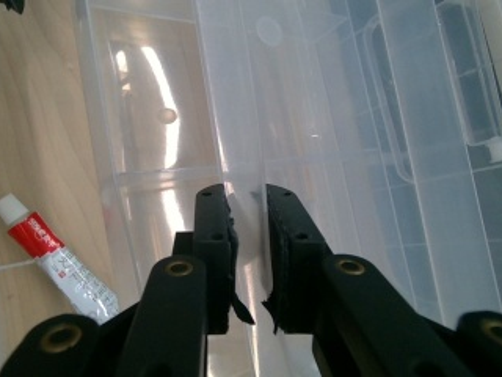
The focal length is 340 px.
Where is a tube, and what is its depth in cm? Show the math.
Position in the image: (93, 300)
Opposite edges: (44, 270), (66, 248)
Span in the image = √((66 − 44)² + (270 − 248)²) = 31 px
Real span ≈ 2.0 cm
Distance = focal length × real span / span in the image = 340 × 2.0 / 31 = 21.9 cm
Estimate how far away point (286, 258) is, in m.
0.079
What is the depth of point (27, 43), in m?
0.253
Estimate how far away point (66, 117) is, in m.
0.258
